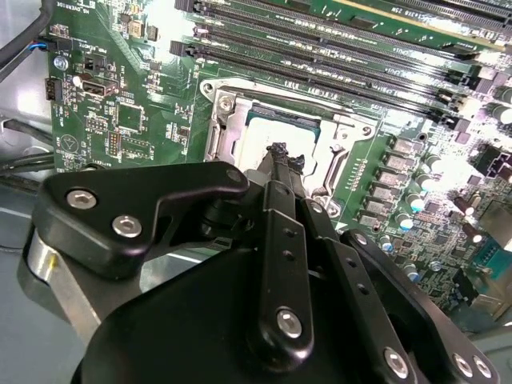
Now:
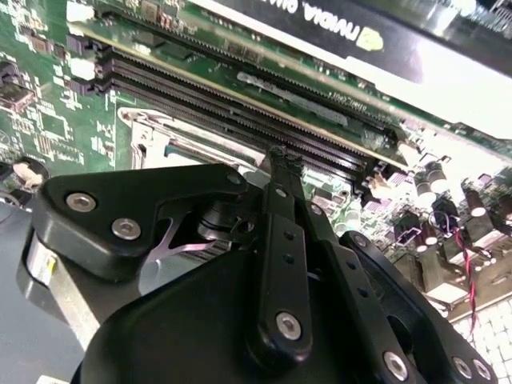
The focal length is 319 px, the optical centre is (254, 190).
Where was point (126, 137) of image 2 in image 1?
[203, 115]
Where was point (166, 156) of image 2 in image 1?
[247, 125]
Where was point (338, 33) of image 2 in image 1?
out of view
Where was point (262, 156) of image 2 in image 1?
[341, 108]
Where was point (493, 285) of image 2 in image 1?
out of view
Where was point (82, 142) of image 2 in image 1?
[156, 132]
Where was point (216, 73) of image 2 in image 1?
[316, 0]
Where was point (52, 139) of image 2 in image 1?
[124, 135]
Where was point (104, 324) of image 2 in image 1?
on the gripper
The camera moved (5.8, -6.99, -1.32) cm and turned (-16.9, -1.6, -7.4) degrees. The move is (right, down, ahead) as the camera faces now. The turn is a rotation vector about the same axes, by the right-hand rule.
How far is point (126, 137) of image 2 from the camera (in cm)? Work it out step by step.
Same point in image 1: (203, 115)
Lens distortion: small
Without the rotation = (203, 115) rotated by (16.9, 1.6, 7.4) degrees = (224, -1)
Parallax in y = -1 − 137 = -138 px
Pixels from centre = -1 − 190 = -191 px
Depth = (focal length × move down − pixels from centre × move ahead) ÷ parallax = (319 × (-6.99) − (-191) × (-1.32)) ÷ (-138) = (-2229.81 − 252.12) ÷ (-138) = -2481.93 ÷ (-138) = 18.0 cm
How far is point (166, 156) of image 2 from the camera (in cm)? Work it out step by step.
Same point in image 1: (247, 125)
Lens distortion: small
Without the rotation = (247, 125) rotated by (16.9, 1.6, 7.4) degrees = (272, 18)
Parallax in y = 18 − 156 = -138 px
Pixels from centre = 18 − 190 = -172 px
Depth = (focal length × move down − pixels from centre × move ahead) ÷ parallax = (319 × (-6.99) − (-172) × (-1.32)) ÷ (-138) = (-2229.81 − 227.04) ÷ (-138) = -2456.85 ÷ (-138) = 17.8 cm
